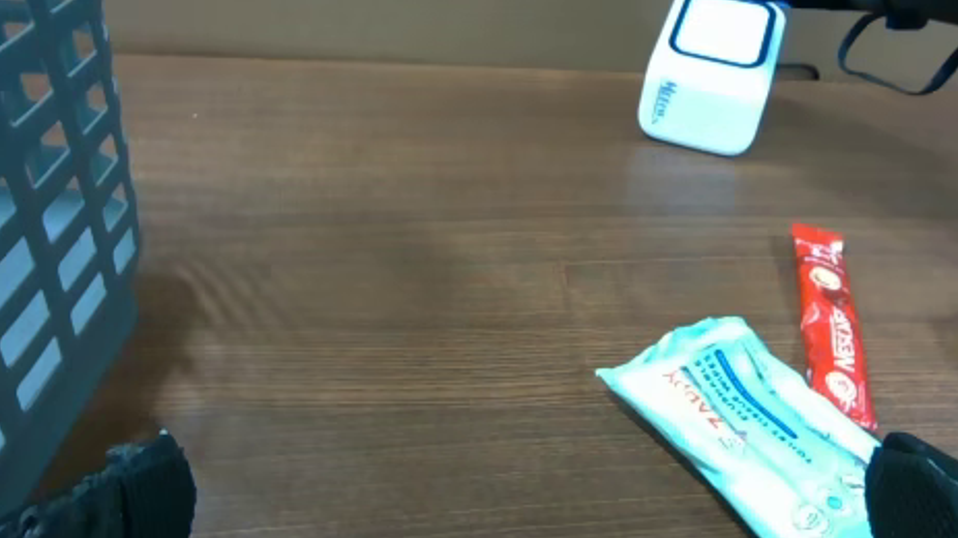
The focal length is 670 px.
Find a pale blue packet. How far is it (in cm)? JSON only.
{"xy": [764, 435], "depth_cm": 27.3}
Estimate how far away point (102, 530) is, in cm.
7.6
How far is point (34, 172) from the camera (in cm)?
22.2
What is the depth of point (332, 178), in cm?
44.5
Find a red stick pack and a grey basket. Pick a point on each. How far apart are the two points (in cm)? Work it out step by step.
Red stick pack: at (832, 336), depth ≈ 34.4 cm
Grey basket: at (5, 199), depth ≈ 21.4 cm
Offset in the image plane ≈ 32.9 cm
Depth offset = 34.4 − 21.4 = 13.0 cm
Straight-line distance = √(offset in the image plane² + depth offset²) = √(32.9² + 13.0²) = 35.4 cm
